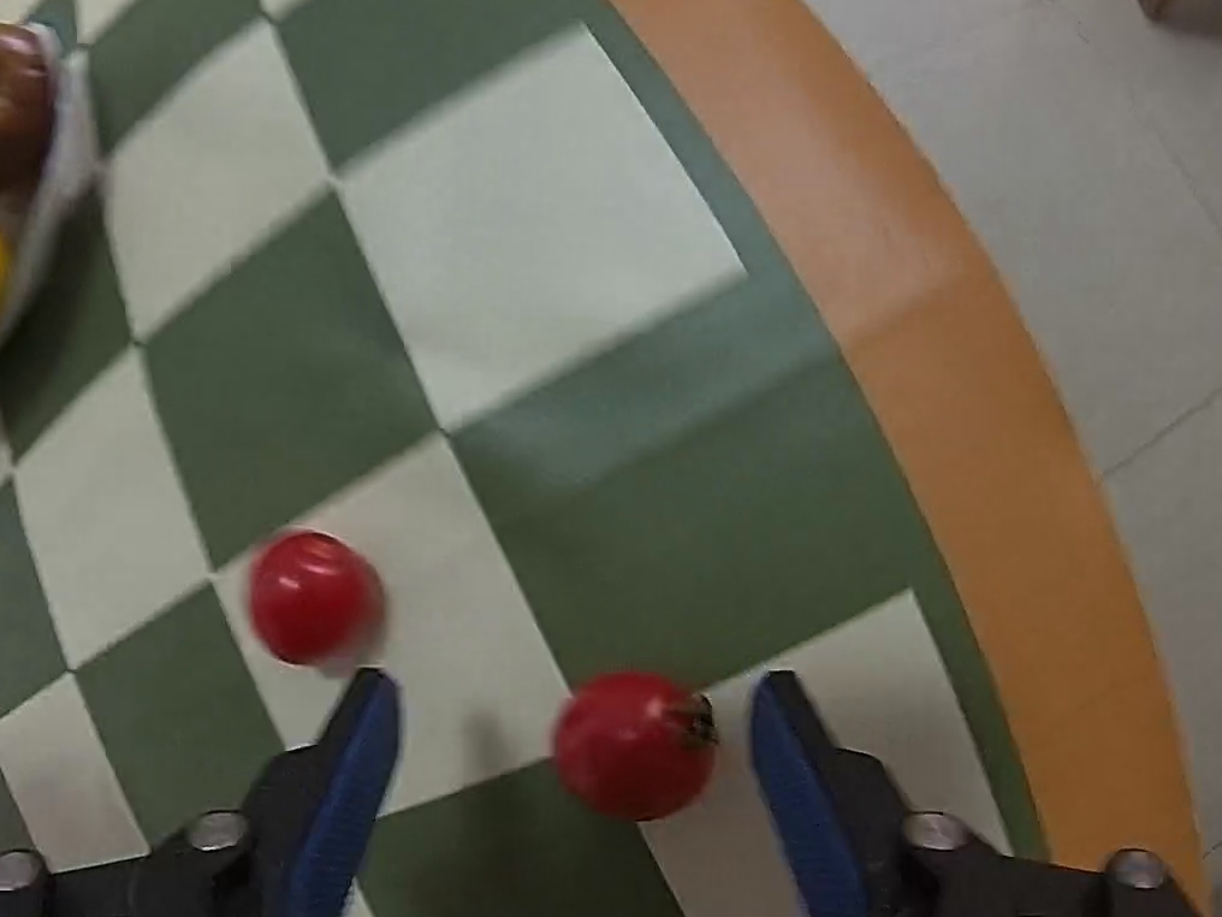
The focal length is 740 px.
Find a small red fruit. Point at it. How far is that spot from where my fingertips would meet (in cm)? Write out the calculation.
Where the fingertips would meet: at (576, 699), depth ≈ 12.9 cm
Small red fruit: at (635, 744), depth ≈ 13.8 cm
Ahead = object depth − fingertip depth = 13.8 − 12.9 = 0.9 cm
Right of the fingertips ≈ 1.2 cm
Down from the fingertips ≈ 1.2 cm
Total distance = √(ahead² + right² + down²) = √(0.9² + 1.2² + 1.2²) = 1.9 cm
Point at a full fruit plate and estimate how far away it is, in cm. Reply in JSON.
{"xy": [67, 154], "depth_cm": 18.0}
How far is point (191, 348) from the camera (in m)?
0.20
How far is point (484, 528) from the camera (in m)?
0.17
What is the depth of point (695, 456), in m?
0.16
